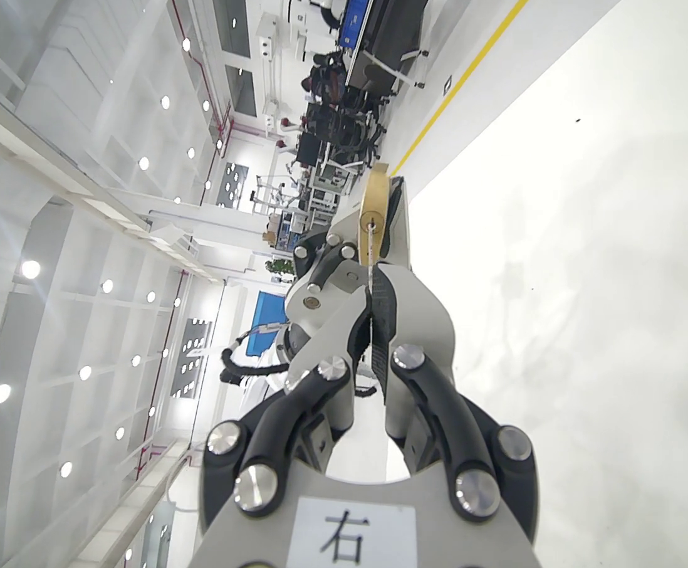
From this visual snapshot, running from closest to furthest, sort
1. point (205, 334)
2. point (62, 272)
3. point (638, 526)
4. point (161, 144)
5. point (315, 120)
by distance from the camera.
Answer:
point (638, 526), point (62, 272), point (315, 120), point (161, 144), point (205, 334)

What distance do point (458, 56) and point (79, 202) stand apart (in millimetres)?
4367

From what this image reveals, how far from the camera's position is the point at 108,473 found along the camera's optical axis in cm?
472.9

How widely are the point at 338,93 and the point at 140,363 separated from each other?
563.8cm

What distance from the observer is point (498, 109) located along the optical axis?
5.200ft

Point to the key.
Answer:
(371,272)

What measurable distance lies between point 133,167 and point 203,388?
14.223 ft

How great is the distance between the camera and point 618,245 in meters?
0.215

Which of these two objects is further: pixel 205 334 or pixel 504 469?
pixel 205 334

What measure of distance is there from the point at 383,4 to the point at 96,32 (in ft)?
11.271

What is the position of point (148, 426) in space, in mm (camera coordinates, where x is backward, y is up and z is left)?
(-5809, -2797, 3823)

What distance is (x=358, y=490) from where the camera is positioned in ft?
0.218

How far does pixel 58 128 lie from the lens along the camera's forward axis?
3091 millimetres

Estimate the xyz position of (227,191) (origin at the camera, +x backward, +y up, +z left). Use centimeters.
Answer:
(-672.5, 209.0, 254.2)

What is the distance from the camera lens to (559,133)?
0.287 metres

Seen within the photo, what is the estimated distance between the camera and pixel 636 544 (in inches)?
6.62

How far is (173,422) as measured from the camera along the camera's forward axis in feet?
19.727

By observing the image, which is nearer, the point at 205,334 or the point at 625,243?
the point at 625,243
